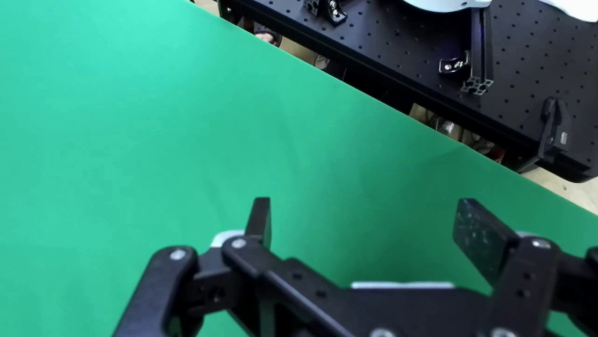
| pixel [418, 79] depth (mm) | 474 |
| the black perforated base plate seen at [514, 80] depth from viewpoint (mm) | 487 |
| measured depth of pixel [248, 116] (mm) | 429 |
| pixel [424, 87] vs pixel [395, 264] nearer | pixel [395, 264] |
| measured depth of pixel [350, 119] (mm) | 440 |
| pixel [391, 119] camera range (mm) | 445 |
